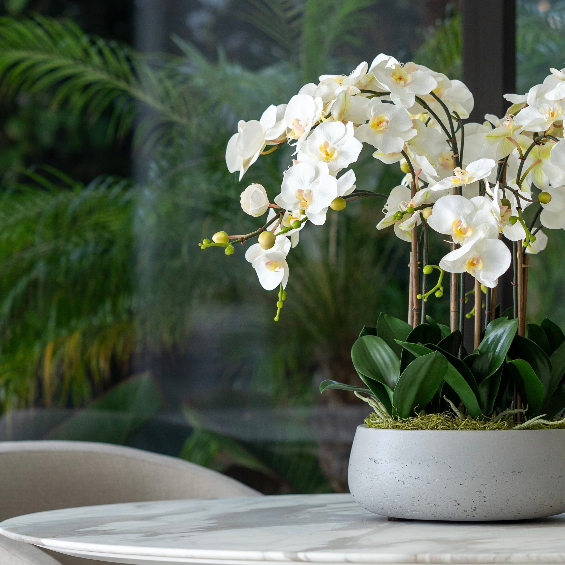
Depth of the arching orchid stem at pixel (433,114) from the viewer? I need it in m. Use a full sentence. The distance between the lens and the arching orchid stem at pixel (433,114) is 1.498 meters.
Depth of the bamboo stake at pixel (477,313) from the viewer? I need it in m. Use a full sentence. The distance between the lens and the bamboo stake at pixel (477,313) is 1.544 meters.
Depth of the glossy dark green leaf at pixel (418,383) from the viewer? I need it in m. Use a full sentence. The distance between the lens and the glossy dark green leaf at pixel (418,383) is 1.416 meters.
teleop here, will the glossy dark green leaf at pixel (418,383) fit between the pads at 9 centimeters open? yes
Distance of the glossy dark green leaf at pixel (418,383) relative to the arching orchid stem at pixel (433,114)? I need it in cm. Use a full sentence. The segment joining the arching orchid stem at pixel (433,114) and the glossy dark green leaf at pixel (418,383) has a length of 39.3 centimeters.
